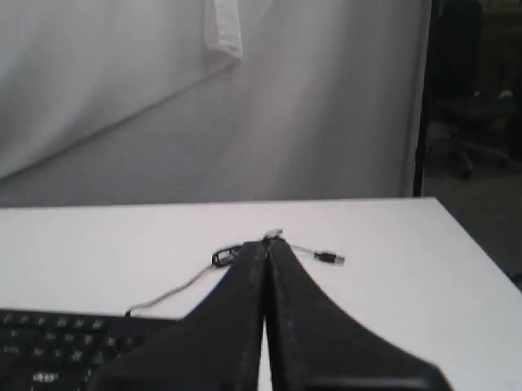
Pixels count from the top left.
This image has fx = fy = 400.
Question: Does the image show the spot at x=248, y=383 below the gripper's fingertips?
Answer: Yes.

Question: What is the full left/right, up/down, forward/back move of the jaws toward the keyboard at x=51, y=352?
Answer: Expressed in the hand's own frame, the displacement to the keyboard at x=51, y=352 is 0.188m to the left, 0.201m down and 0.190m forward.

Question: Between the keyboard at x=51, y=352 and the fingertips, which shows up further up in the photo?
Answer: The fingertips are further up in the photo.

